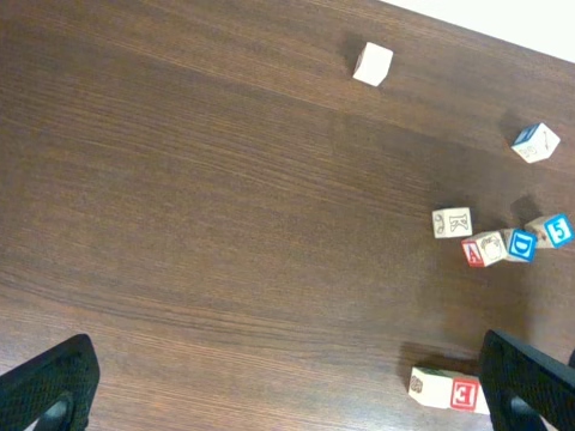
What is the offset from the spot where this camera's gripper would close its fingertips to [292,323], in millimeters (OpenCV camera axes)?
(6, 79, 312)

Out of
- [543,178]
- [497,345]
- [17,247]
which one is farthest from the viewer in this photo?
[543,178]

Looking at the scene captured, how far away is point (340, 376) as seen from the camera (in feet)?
1.34

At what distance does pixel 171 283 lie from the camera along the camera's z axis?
1.288 feet

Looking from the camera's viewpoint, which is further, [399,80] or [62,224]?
[399,80]

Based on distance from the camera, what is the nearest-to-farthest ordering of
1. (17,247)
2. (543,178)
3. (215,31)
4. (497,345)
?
(497,345) < (17,247) < (215,31) < (543,178)

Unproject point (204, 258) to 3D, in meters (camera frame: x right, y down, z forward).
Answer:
(-0.085, 0.044, 0.400)

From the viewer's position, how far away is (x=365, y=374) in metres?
0.41

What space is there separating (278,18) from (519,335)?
457 mm

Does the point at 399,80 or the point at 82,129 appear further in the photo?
the point at 399,80

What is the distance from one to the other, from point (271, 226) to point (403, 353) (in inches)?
7.84

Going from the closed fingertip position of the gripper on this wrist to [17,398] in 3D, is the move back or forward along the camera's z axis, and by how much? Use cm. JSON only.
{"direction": "back", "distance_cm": 2.7}

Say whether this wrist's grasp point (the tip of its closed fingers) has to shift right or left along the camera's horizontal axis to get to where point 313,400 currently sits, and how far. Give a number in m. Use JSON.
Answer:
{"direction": "right", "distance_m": 0.027}

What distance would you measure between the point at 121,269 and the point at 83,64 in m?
0.22

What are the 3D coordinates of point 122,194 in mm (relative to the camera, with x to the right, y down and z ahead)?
(-167, -21, 394)

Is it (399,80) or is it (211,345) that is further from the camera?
(399,80)

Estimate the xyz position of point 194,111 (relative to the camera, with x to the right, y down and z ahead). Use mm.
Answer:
(-99, -110, 415)

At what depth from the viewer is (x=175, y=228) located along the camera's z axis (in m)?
0.40

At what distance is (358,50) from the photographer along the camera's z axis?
451 millimetres

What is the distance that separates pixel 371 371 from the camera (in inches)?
16.29

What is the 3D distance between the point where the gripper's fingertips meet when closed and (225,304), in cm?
31.5

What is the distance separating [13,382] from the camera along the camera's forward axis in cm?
6.9

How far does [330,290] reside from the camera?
1.365ft

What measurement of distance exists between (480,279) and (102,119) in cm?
45.0

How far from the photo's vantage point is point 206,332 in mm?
393

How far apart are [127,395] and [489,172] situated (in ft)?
1.52

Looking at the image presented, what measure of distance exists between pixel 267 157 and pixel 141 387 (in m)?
0.26
